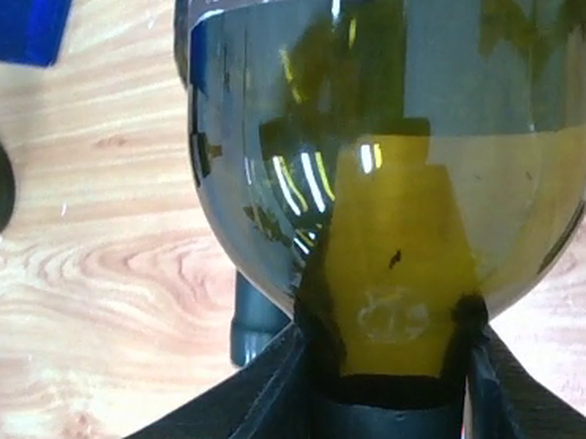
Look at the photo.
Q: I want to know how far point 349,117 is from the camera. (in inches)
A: 4.4 inches
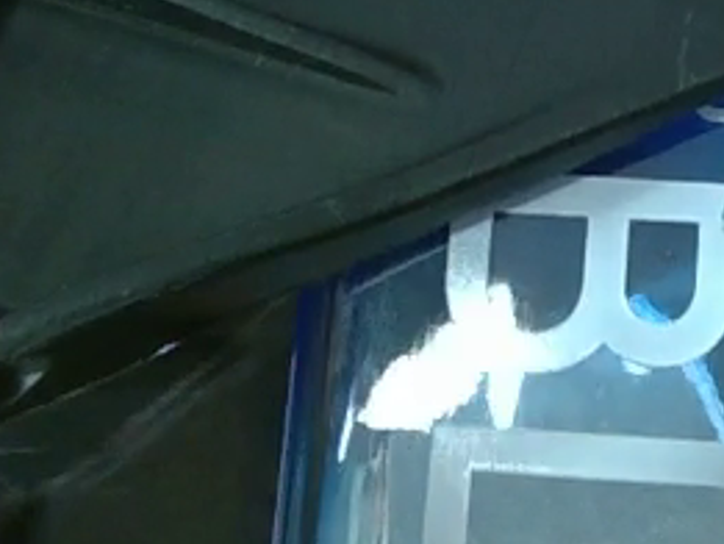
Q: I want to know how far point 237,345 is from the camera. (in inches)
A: 4.6 inches
